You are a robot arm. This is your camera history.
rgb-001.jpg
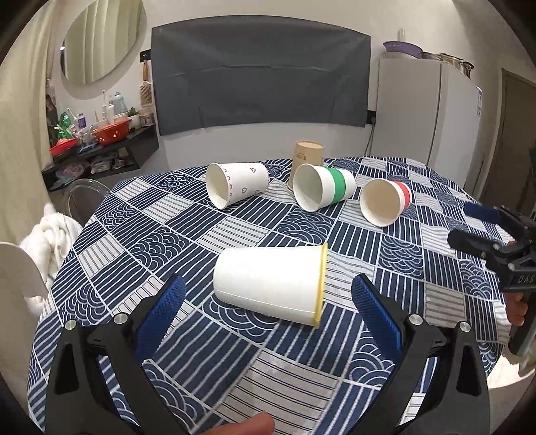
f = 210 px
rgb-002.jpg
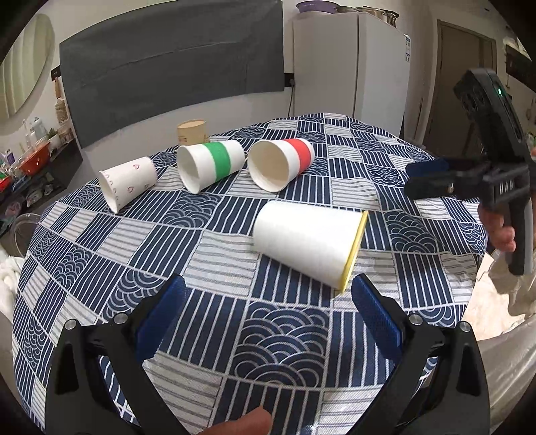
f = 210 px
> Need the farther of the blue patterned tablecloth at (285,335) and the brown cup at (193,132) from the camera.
brown cup
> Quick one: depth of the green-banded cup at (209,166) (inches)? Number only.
10.5
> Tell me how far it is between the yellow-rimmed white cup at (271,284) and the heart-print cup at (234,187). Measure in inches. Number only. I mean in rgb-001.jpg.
7.3
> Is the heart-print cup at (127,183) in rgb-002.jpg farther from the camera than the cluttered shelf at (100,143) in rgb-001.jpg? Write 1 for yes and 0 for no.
0
